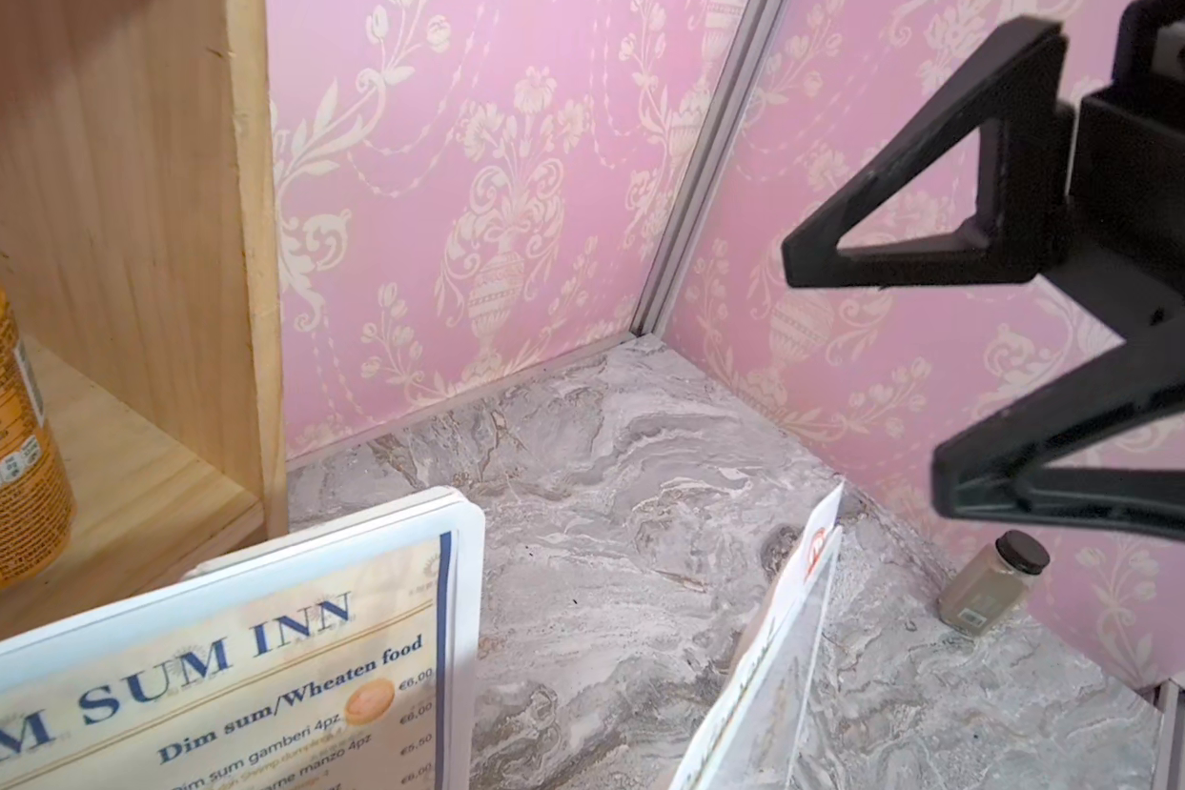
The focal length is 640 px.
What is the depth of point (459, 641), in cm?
24.2
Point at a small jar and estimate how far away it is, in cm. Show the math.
Location: (990, 586)
Opposite edges: (953, 626), (1035, 538)
Span in the image = √((1035 − 953)² + (626 − 538)²) = 120 px
Actual span ≈ 11.2 cm
Depth = focal length × actual span / span in the image = 640 × 11.2 / 120 = 59.7 cm
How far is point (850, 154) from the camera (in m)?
0.739
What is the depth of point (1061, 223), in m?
0.183
